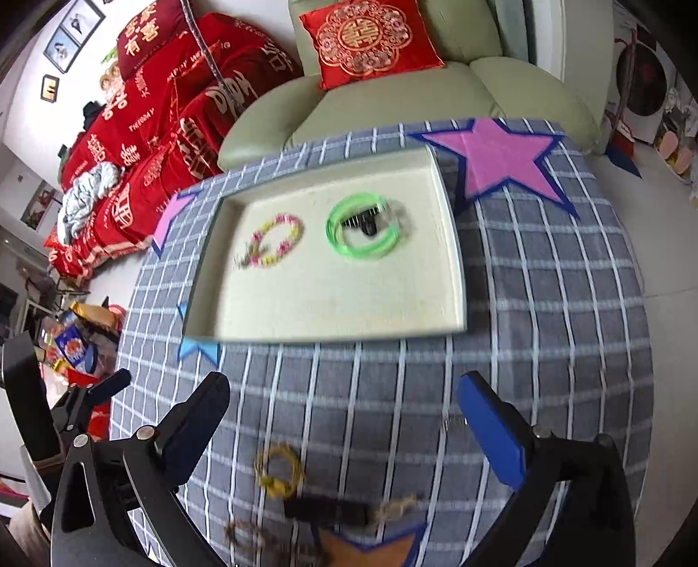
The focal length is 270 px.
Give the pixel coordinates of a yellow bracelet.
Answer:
(280, 475)

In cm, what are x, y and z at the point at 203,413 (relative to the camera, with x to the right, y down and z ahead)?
(-5.2, 4.6, 7.8)

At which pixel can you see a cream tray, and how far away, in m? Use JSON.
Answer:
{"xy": [332, 305], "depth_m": 0.255}

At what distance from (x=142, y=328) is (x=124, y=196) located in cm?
119.6

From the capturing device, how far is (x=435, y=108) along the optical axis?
0.481 meters

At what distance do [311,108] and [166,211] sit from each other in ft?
1.655

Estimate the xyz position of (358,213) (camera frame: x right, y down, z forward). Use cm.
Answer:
(1.0, -7.2, 27.2)

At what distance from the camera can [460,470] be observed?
6.39 inches

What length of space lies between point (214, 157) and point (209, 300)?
751 mm

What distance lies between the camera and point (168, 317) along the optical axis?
1.091 ft

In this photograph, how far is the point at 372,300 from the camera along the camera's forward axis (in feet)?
0.804

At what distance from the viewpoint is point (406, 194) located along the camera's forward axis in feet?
0.938

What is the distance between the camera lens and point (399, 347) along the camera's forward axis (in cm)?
22.2

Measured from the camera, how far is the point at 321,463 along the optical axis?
19.7 centimetres

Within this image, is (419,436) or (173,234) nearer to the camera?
(419,436)

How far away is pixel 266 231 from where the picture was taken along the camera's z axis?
326mm

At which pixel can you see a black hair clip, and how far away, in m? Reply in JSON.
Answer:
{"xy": [365, 224], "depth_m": 0.267}

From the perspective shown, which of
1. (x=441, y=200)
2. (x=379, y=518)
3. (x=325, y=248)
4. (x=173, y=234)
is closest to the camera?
(x=379, y=518)

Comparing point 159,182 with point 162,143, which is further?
point 162,143

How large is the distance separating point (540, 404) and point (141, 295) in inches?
22.86
